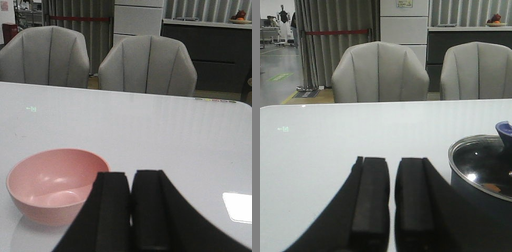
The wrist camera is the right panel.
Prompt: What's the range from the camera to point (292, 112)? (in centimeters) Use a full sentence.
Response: The estimated depth of point (292, 112) from the camera is 79.8 centimetres.

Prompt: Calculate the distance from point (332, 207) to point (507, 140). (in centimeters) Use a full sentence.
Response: distance from point (332, 207) to point (507, 140) is roughly 29.5 centimetres

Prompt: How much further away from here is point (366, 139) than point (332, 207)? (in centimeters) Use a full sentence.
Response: The range offset of point (366, 139) beyond point (332, 207) is 54.1 centimetres.

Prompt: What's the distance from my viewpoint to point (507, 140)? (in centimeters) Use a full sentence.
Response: Judging by eye, point (507, 140) is 32.0 centimetres from the camera.

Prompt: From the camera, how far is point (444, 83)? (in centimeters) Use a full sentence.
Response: The camera sees point (444, 83) at a depth of 125.1 centimetres.

